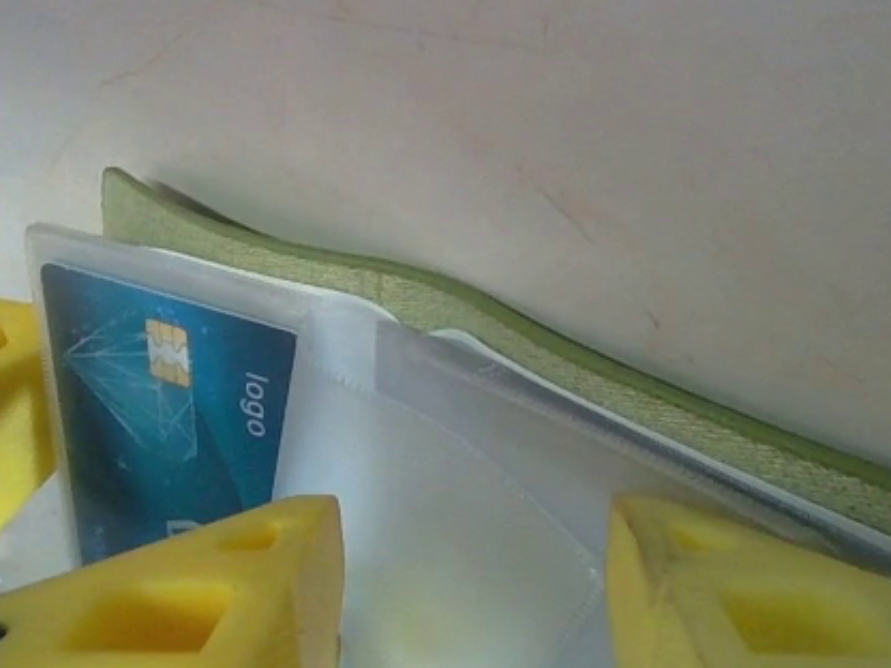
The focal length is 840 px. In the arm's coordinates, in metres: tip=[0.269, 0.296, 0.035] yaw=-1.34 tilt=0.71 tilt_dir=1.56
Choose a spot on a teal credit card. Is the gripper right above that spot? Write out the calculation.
Teal credit card: pixel (172, 386)
Spot straight below the gripper: (567, 467)
Gap right in the picture ≈ -0.067 m
Gap up in the picture ≈ -0.006 m, after correcting for the viewing angle (in raw pixels, the point is above the landing spot)
Picture right, in the arm's axes = (cos(yaw), sin(yaw)) = (cos(-1.34), sin(-1.34)) = (0.229, -0.973)
Picture up, in the arm's axes = (-sin(yaw), cos(yaw)) = (0.973, 0.229)
Move = gap right × picture right + gap up × picture up = -0.067 × (0.229, -0.973) + (-0.006) × (0.973, 0.229) = (-0.021, 0.064) m
Target = tip + move = (0.269, 0.296) + (-0.021, 0.064) = (0.248, 0.360) m
Distance to move = √((-0.021)² + 0.064²) = 0.067 m
Lined up (within 0.02 m)? 0.067 ≥ 0.02, so no
